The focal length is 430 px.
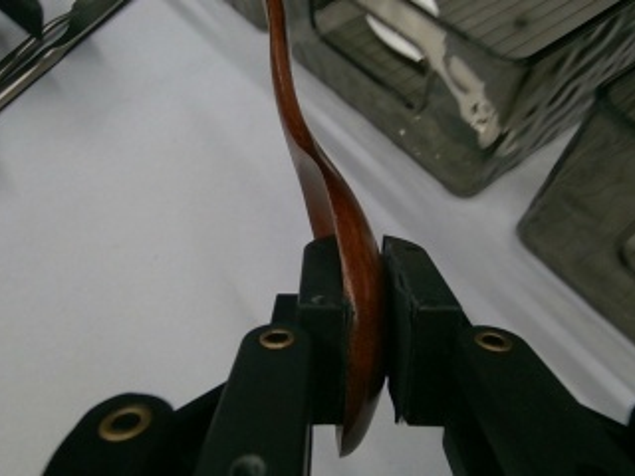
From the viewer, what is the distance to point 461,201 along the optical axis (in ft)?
0.67

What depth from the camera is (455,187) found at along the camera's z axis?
201 millimetres

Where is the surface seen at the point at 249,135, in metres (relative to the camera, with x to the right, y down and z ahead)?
(-0.037, -0.056, 0.236)

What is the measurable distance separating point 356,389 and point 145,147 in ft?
0.67

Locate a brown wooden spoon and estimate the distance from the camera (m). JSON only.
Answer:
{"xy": [334, 213], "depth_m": 0.097}

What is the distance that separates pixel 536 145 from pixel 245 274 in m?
0.15

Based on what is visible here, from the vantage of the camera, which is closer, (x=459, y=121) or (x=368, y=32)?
(x=459, y=121)

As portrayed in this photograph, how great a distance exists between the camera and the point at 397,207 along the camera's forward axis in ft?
0.67

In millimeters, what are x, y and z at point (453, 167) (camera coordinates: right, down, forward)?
(61, -32, 194)

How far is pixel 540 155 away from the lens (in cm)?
21.4

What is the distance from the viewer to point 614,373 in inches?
6.29

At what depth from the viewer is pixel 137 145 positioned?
0.783 ft

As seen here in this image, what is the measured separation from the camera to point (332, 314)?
0.07 meters

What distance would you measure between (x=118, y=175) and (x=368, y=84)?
0.454 ft

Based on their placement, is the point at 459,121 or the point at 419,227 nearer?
the point at 459,121

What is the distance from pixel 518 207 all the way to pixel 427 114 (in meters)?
0.06

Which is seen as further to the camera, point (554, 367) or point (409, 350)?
point (554, 367)

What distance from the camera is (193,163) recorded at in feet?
0.75
